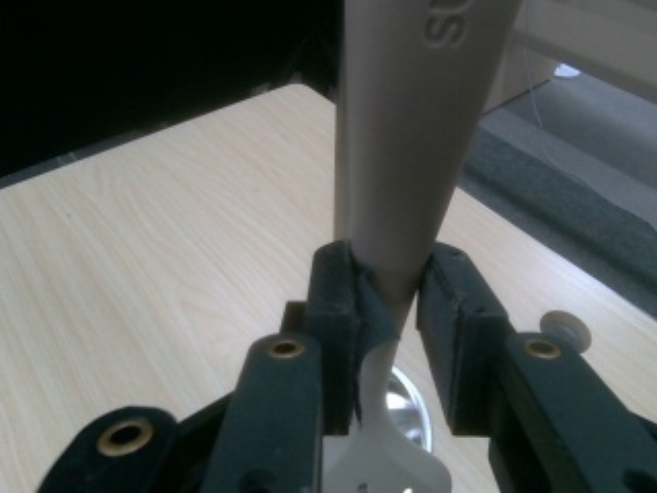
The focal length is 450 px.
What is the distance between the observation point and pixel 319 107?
684mm

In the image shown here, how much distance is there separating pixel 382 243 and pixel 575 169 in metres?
2.10

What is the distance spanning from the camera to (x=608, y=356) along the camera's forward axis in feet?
1.41

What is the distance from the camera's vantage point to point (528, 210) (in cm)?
169.4

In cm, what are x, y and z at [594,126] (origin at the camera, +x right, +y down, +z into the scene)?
(128.7, -58.2, 210.1)

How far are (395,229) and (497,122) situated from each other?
2.22 meters

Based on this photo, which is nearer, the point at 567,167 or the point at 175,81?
the point at 175,81

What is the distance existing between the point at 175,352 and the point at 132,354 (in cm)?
3.8

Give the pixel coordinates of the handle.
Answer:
[407,124]

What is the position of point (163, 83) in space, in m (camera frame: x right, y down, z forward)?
(-0.293, -0.290, 0.800)

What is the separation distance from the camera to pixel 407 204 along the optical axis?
0.259ft

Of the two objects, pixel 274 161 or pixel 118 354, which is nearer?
pixel 118 354

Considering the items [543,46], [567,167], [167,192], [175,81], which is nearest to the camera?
[167,192]

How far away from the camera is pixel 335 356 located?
0.249ft

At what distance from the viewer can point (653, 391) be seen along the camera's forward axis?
40.8cm

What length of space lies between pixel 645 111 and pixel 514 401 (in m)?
2.77

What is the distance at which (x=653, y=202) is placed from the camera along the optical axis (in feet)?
5.79

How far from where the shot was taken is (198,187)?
55.4cm
